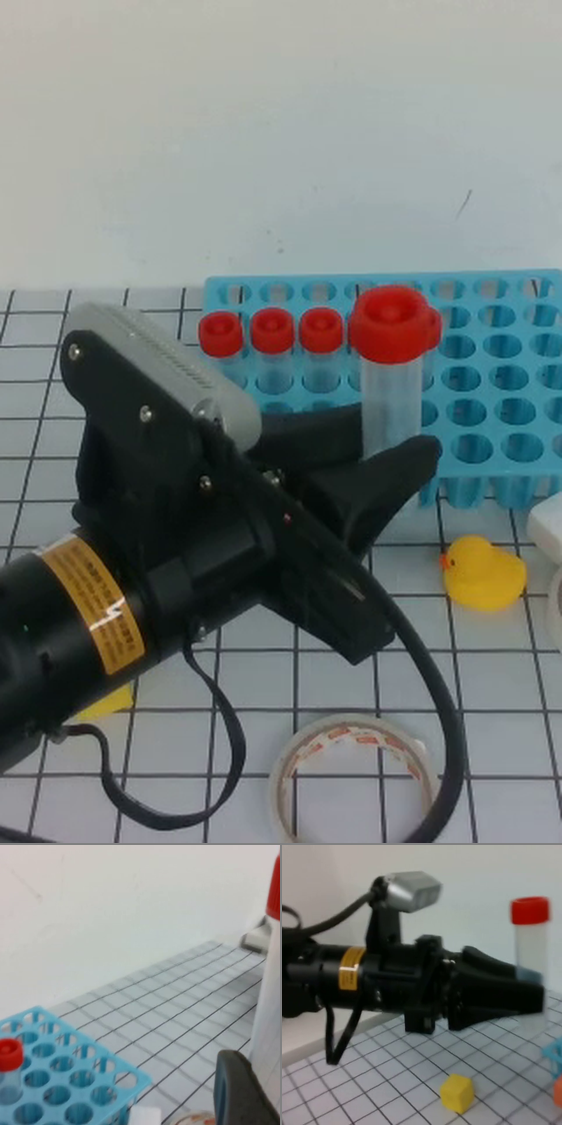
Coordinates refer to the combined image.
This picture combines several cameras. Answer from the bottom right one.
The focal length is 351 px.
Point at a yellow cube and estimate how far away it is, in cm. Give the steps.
Location: (457, 1093)
Endpoints: (449, 1109), (464, 1076)
Size in the image = √((464 − 449)² + (1109 − 1076)²) = 36 px
Physical size ≈ 4.6 cm
Depth = focal length × physical size / size in the image = 351 × 4.6 / 36 = 44.8 cm
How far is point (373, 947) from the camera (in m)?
0.275
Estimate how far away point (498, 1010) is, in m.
0.252
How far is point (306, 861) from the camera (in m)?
1.104
